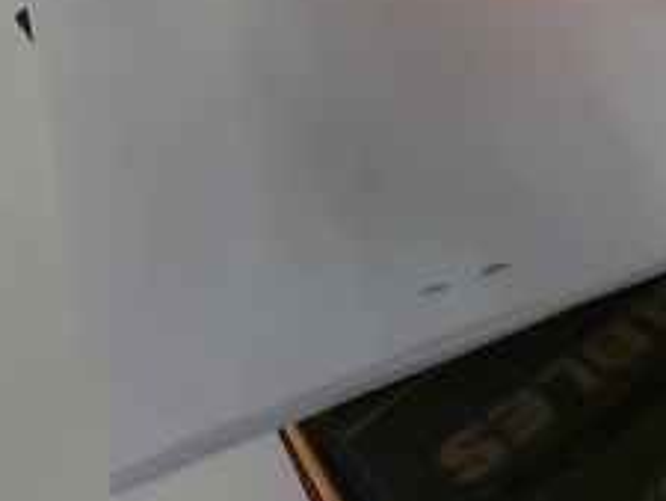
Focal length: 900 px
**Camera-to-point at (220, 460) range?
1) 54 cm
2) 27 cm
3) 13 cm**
2

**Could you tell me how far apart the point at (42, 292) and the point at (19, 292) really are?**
1 cm.

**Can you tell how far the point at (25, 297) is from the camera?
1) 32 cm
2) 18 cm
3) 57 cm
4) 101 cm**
1

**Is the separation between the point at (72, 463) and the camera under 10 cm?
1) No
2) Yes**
1

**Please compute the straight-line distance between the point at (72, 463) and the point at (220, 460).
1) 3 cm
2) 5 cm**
2

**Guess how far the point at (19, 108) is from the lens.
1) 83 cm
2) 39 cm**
2

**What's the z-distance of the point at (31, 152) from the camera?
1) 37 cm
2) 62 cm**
1

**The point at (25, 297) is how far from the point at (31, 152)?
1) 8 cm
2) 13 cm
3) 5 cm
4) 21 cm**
1

